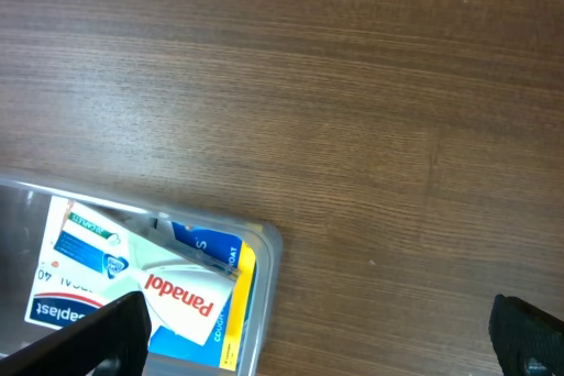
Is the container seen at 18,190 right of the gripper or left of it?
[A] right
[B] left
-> B
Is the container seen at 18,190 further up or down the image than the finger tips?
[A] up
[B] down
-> A
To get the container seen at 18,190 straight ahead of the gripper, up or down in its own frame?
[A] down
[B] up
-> A
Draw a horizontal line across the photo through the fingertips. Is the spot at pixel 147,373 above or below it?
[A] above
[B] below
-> B
